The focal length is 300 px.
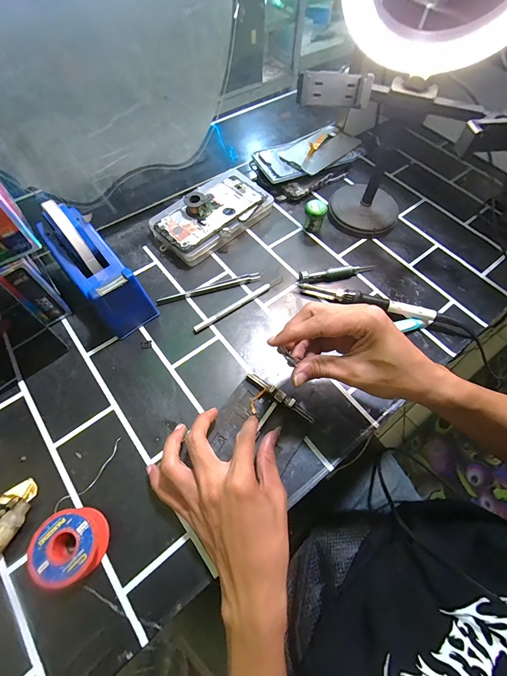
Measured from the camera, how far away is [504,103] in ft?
1.329

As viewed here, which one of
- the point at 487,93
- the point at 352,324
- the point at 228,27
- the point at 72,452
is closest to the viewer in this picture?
the point at 352,324

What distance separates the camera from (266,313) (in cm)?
39.3

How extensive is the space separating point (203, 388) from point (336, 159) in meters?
0.429

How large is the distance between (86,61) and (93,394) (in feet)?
1.129

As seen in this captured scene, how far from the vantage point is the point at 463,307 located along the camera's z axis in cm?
40.5

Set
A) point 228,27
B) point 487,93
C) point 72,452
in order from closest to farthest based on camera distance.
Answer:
point 72,452
point 228,27
point 487,93

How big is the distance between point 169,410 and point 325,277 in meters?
0.265

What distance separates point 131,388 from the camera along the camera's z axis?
1.117 feet

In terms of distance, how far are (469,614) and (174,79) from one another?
59.6 centimetres

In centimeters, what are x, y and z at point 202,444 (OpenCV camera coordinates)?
(-4.4, 9.3, 26.1)

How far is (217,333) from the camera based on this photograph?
377 mm

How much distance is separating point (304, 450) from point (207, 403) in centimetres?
11.5

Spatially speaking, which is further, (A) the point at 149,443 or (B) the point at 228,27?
(B) the point at 228,27

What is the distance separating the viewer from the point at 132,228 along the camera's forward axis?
0.456 m

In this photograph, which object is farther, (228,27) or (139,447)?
(228,27)

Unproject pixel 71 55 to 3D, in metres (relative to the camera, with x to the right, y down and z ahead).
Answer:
(-0.179, -0.277, 0.296)

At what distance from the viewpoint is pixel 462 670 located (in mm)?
204

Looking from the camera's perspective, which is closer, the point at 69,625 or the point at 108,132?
the point at 69,625

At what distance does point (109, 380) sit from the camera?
1.130ft

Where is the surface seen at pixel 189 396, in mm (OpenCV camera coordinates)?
(-72, 66, 338)

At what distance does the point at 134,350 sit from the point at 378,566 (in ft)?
1.224

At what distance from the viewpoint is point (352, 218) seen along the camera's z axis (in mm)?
454
